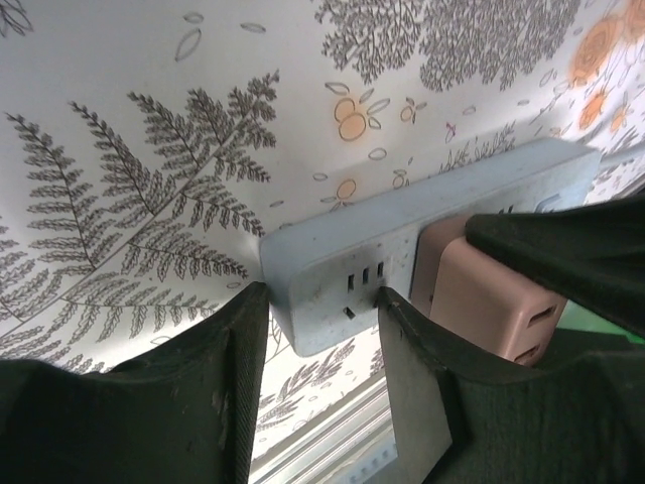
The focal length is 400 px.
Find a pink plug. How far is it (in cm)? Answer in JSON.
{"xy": [494, 303], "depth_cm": 11.8}
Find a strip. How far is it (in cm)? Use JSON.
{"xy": [323, 272], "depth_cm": 12.8}
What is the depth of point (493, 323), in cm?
12.1
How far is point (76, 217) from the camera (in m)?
0.105
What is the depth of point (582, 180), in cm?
18.3
